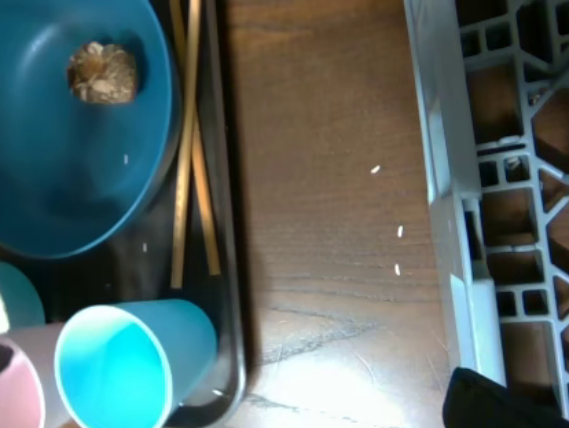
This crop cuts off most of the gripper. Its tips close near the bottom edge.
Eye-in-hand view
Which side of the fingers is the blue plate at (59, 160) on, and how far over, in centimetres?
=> It's 12.7 cm to the left.
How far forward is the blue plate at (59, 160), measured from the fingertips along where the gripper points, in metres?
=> Looks like 0.274 m.
